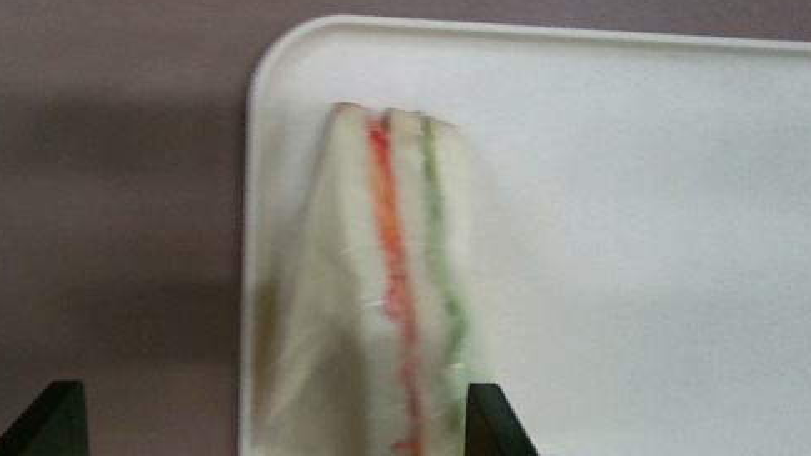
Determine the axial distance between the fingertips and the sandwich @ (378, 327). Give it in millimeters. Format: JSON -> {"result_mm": 26}
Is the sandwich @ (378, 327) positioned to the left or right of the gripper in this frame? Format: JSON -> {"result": "right"}
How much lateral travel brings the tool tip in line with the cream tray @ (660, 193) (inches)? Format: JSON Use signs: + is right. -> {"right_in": 5.7}
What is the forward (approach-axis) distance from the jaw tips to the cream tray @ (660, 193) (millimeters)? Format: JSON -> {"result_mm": 99}
